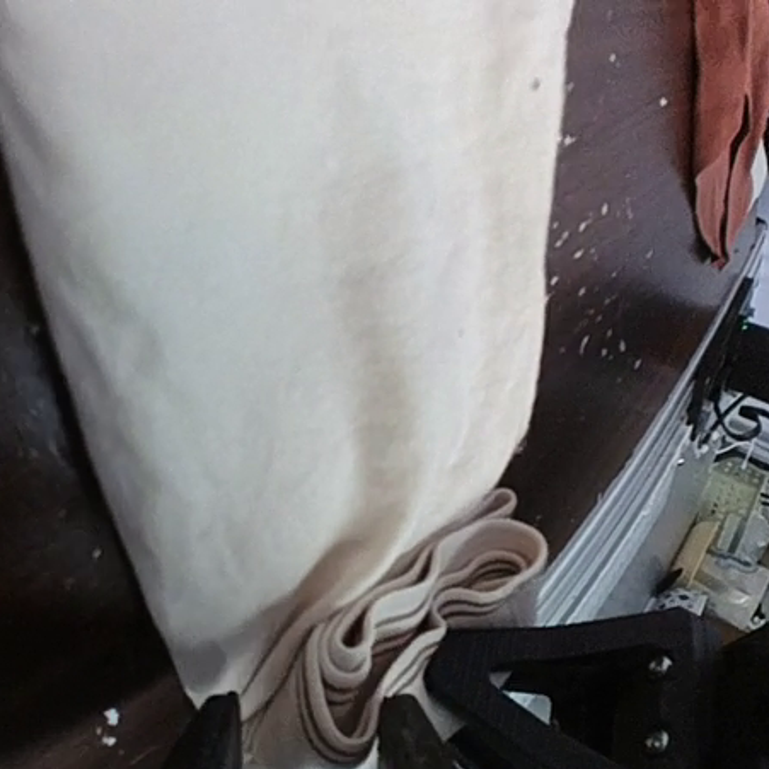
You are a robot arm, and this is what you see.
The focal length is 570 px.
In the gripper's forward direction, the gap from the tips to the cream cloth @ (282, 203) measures 0.6 in.
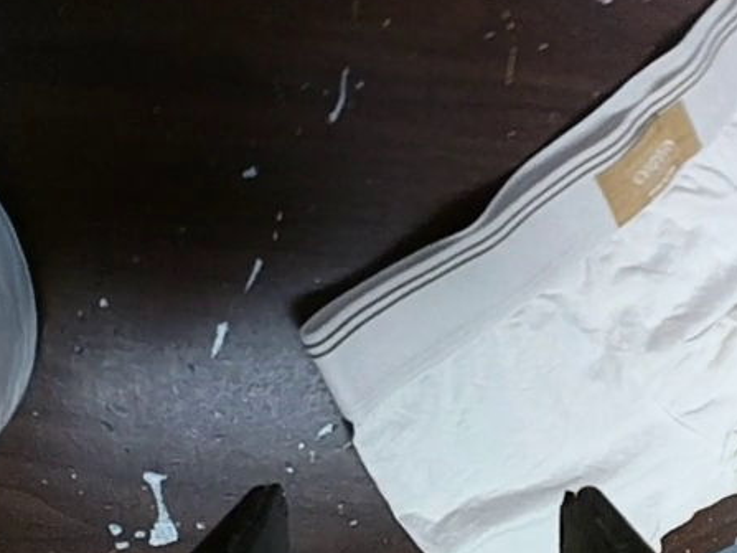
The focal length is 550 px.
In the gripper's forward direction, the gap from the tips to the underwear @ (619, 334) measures 4.4 in.
